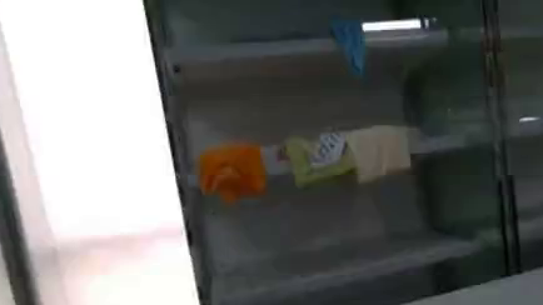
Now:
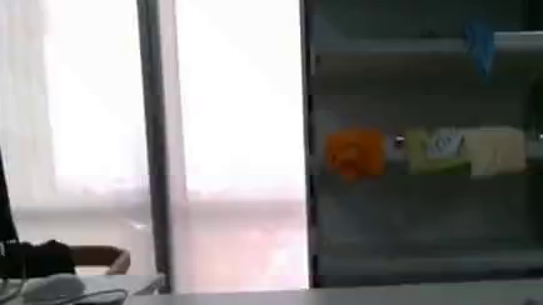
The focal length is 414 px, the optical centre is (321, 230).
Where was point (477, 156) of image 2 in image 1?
[362, 160]
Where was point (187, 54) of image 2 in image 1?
[18, 69]
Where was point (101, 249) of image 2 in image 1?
out of view
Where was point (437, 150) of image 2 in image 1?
[321, 159]
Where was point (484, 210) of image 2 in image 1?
[379, 208]
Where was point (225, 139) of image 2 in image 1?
[86, 165]
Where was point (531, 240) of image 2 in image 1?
[426, 232]
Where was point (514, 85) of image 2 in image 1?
[390, 79]
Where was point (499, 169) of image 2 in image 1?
[386, 170]
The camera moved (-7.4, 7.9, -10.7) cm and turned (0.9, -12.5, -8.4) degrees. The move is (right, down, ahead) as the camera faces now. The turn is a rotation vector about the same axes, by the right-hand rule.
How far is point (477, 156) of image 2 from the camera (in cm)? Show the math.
Match in image 1: (362, 160)
Lens distortion: small
With the camera's turn undone = (362, 160) rotated by (-0.9, 12.5, 8.4) degrees = (466, 177)
Parallax in y = 177 - 156 = 21 px
Pixels from centre = 177 - 230 = -53 px
Depth = (focal length * move down - pixels from centre * move ahead) / parallax = (414 * 7.9 - (-53) * (-10.7)) / 21 = (3270.6 - 567.1) / 21 = 2703.5 / 21 = 128.7 cm
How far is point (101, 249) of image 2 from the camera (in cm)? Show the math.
Match in image 1: out of view, so can't triangulate
Depth by eye ~ 175.4 cm
